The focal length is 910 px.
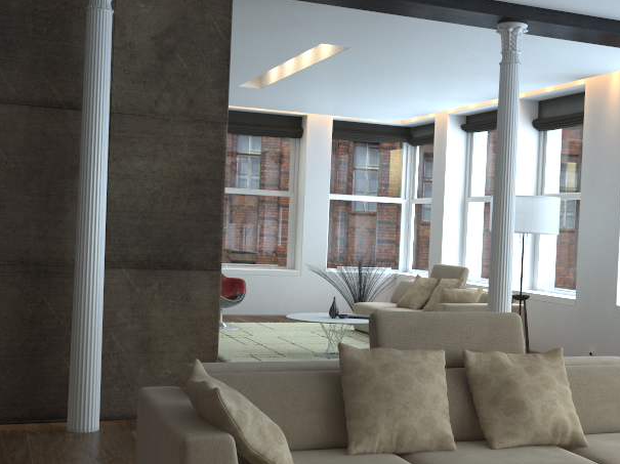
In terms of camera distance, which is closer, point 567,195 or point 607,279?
point 607,279

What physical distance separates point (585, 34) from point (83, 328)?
425cm

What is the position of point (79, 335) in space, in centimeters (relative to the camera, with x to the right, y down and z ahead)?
(-141, 64, 568)

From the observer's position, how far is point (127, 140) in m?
6.04

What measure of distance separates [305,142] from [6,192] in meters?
8.09

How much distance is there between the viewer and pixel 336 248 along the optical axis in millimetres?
14117

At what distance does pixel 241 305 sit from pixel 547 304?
4.88 meters

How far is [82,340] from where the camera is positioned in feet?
18.6

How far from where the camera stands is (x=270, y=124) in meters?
13.7

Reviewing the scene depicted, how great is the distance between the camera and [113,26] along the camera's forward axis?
6002mm

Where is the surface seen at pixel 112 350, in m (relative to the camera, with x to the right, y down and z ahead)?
(-1.29, 0.78, 6.03)

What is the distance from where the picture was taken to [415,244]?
46.7 ft

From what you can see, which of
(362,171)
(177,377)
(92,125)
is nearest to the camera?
(92,125)

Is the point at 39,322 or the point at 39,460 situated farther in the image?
the point at 39,322

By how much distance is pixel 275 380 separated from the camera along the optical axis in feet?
12.7

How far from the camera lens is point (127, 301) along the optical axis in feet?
19.9

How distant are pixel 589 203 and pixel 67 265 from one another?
18.8 feet

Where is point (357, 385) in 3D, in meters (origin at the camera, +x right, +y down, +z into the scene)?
(0.20, 0.65, 3.84)

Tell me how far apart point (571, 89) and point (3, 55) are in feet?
21.1

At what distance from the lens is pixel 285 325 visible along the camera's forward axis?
39.6 feet

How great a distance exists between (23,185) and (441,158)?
7.87 meters

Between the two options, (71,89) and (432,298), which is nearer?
(71,89)

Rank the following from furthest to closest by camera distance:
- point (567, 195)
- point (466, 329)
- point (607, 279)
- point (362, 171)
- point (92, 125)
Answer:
point (362, 171), point (567, 195), point (607, 279), point (92, 125), point (466, 329)
